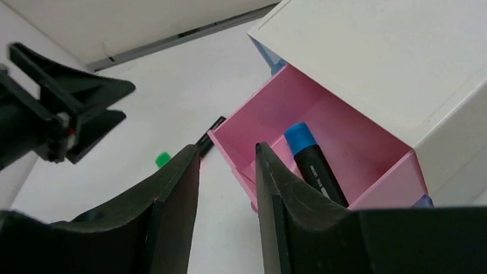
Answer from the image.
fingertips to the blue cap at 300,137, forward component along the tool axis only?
about 11.0 cm
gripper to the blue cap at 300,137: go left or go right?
right
